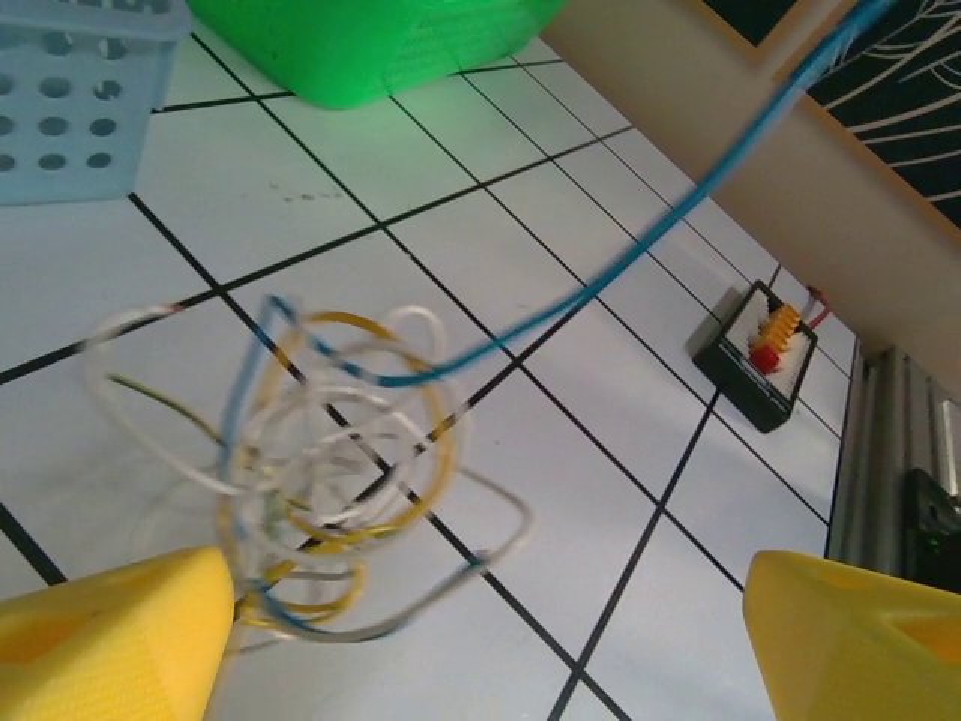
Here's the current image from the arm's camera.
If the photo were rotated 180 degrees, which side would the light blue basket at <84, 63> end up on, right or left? Right.
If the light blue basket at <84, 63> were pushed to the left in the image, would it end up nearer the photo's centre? No.
